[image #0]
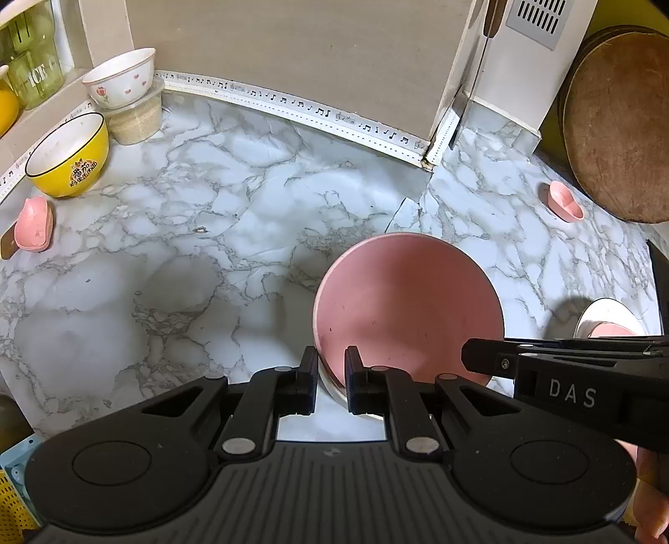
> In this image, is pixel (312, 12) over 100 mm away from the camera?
yes
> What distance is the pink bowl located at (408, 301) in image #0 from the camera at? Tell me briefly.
206 mm, roughly.
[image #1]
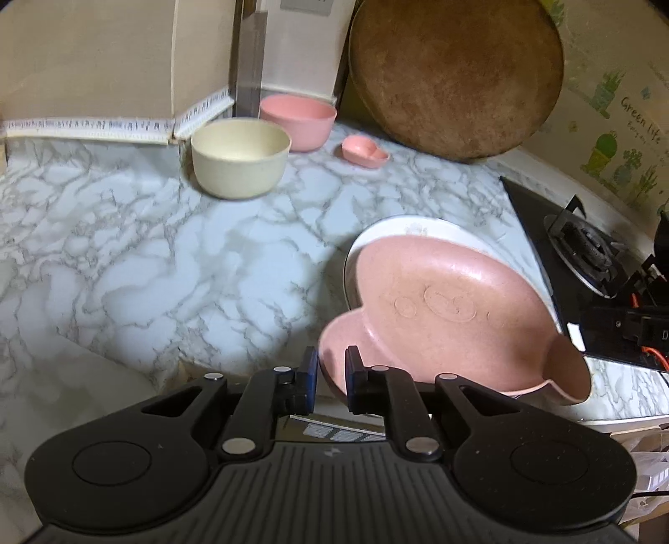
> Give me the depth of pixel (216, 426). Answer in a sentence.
It's about 75 mm away.
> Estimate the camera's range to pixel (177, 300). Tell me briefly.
Looks like 229 mm.
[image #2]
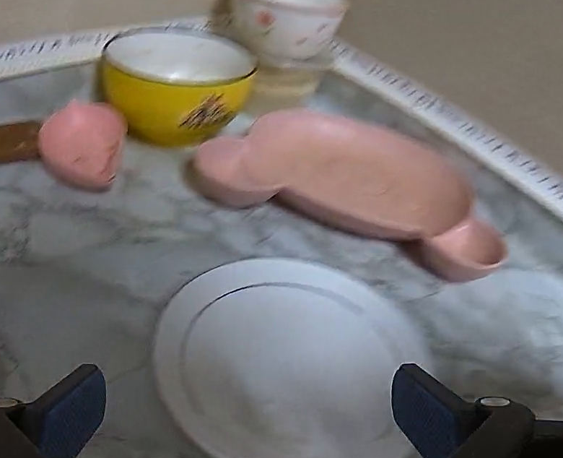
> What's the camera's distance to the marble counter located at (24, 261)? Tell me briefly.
Approximately 308 mm.
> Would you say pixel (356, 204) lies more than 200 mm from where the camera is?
yes
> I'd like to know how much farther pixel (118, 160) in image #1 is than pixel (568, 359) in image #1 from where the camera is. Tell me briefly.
Close to 119 mm.
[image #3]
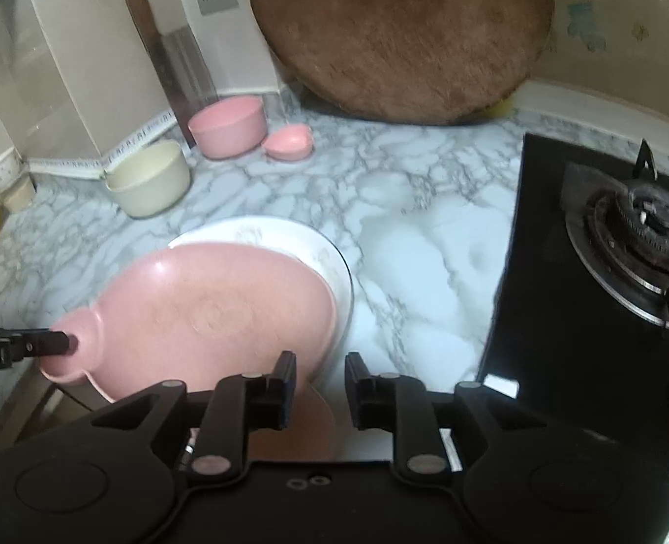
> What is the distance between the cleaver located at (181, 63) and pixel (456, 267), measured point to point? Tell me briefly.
Estimated: 489 mm.
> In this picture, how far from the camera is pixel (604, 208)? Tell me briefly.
Maybe 289 mm.
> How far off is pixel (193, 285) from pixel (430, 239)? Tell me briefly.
Estimated: 208 mm.
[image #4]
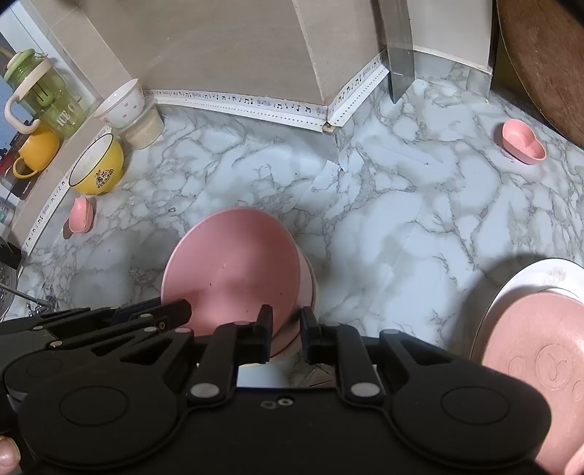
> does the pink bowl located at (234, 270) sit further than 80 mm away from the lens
yes
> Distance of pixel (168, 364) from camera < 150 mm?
yes
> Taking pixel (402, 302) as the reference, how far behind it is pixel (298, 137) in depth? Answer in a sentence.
The gap is 83 mm.
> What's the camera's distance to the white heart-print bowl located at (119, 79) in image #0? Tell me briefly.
Depth: 261 mm.
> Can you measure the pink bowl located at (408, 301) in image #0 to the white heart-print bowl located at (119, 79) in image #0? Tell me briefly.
409 mm or so.
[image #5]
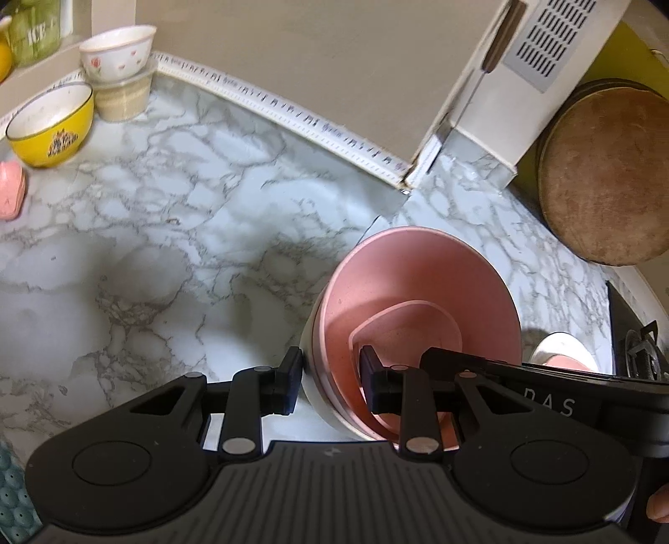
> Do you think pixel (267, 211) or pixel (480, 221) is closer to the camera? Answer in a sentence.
The closer one is pixel (267, 211).
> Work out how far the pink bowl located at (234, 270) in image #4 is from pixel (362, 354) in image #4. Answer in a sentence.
The distance is about 140 mm.
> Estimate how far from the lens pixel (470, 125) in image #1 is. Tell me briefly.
Maybe 458 mm.
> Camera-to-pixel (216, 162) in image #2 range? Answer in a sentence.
It's roughly 397 mm from the lens.
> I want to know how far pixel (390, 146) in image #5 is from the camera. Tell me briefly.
Roughly 296 mm.
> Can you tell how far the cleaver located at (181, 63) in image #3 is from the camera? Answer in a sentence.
I'd estimate 459 mm.
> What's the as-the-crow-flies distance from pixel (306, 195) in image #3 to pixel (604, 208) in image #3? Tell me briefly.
Best guess: 319 mm.
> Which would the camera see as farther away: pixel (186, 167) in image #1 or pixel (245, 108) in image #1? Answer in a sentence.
My answer is pixel (245, 108) in image #1.
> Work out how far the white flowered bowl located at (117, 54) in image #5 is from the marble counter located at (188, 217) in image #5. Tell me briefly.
Close to 241 mm.
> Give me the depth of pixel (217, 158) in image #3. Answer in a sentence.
The camera is 474 mm from pixel (217, 158) in image #3.
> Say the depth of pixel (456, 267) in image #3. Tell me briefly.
Roughly 295 mm.
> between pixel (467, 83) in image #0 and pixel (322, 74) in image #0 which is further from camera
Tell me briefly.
Probably pixel (467, 83) in image #0.
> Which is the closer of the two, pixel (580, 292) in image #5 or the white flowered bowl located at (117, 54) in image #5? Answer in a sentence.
That's the white flowered bowl located at (117, 54) in image #5.
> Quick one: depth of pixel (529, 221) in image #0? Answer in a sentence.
It's 350 mm away.
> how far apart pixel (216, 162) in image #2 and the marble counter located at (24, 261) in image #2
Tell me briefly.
157 mm or so.
